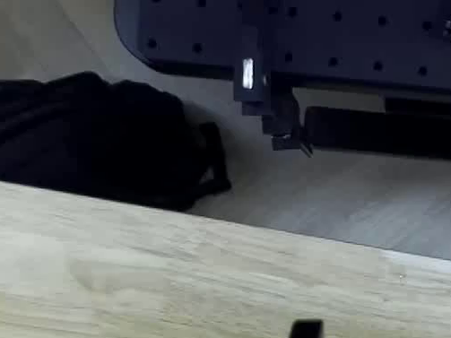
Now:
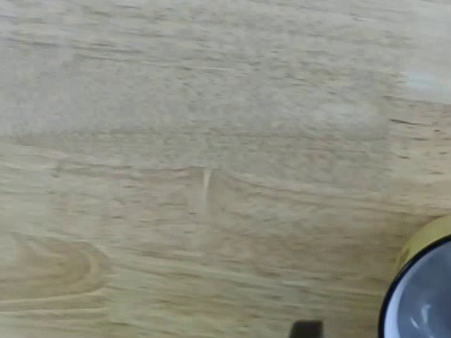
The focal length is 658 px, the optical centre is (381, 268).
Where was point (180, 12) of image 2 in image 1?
out of view
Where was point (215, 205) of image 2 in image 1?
out of view
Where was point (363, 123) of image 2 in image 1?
out of view
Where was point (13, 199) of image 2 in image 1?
out of view
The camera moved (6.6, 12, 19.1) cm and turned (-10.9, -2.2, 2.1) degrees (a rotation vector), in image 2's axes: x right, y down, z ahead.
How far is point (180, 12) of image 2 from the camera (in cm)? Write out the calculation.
Match in image 1: out of view, so can't triangulate
Depth ~ 35.0 cm
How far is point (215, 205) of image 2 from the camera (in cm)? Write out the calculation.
Match in image 1: out of view, so can't triangulate
Depth ~ 37.4 cm
